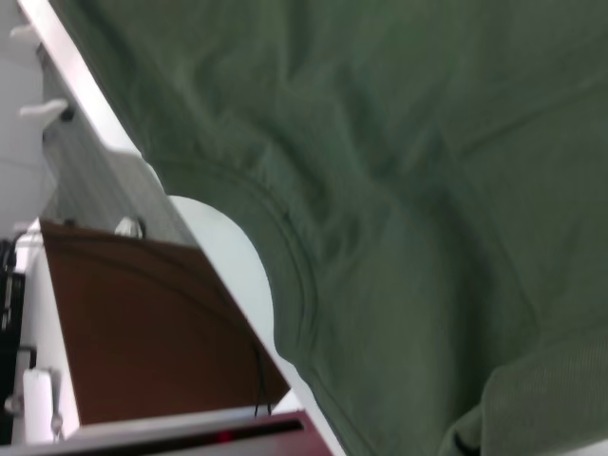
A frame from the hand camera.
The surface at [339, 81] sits 30.8 centimetres from the camera.
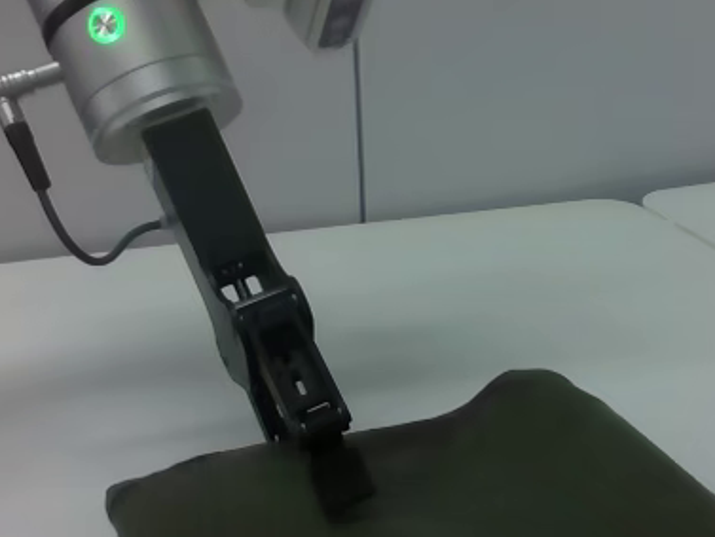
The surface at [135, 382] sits 58.0 centimetres from the camera.
